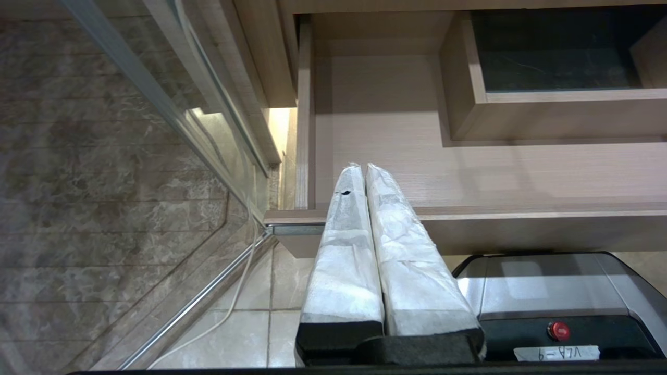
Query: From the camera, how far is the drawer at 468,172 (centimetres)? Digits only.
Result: 55.2
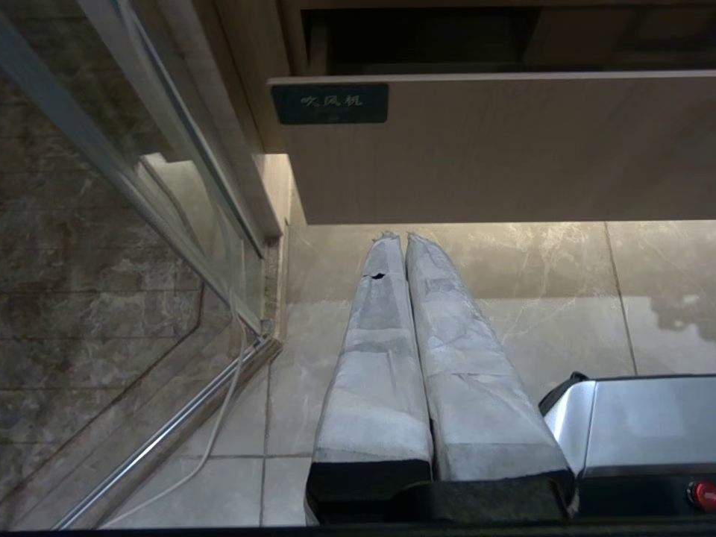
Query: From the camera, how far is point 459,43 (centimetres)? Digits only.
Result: 47.4
